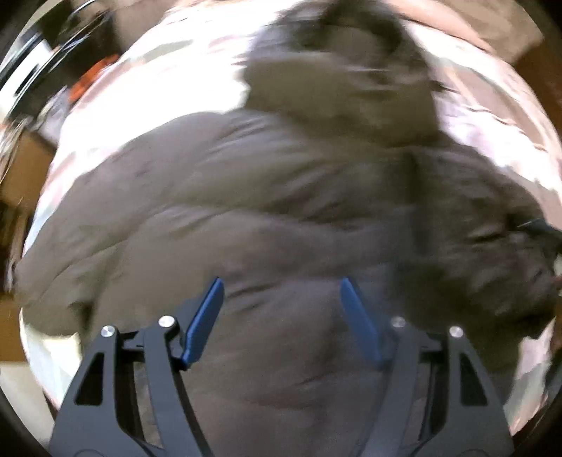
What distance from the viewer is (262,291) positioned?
0.161 meters

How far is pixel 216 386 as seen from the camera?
0.474 feet

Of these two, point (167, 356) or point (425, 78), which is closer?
point (167, 356)

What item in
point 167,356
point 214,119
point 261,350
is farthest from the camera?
point 214,119

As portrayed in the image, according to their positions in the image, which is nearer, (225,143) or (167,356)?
(167,356)

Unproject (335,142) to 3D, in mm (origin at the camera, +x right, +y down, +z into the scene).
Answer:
(53, -82, 196)

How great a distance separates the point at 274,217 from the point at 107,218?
7.03 inches

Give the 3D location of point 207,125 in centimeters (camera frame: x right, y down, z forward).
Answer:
(-7.9, -10.9, 20.5)

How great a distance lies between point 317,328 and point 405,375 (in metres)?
0.116

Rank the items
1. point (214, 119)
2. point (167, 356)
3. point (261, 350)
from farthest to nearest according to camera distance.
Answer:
point (214, 119) > point (261, 350) > point (167, 356)

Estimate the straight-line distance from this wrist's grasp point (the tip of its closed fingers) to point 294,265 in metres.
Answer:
0.034

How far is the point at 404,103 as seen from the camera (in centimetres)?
16.9

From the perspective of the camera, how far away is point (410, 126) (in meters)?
0.184

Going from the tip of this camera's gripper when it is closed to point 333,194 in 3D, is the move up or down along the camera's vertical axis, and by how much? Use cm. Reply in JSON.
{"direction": "up", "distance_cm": 6.3}

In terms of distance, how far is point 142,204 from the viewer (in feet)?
0.573

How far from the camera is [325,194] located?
181 mm

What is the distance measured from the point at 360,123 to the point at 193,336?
8.55 inches

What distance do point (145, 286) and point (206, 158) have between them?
0.131 meters

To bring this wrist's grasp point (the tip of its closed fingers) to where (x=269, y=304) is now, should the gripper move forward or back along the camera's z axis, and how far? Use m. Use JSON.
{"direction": "forward", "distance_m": 0.030}

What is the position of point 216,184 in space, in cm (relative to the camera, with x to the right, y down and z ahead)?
(-5.5, -3.6, 17.8)

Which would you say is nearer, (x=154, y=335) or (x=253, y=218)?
(x=154, y=335)

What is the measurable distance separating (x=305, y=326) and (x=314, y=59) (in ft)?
0.829

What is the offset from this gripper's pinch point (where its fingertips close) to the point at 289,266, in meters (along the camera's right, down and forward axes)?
(0.007, -0.004, 0.031)

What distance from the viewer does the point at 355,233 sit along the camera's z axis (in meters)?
0.174

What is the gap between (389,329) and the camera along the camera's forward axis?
71 mm

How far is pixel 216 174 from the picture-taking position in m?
0.181

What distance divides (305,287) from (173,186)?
0.146 metres
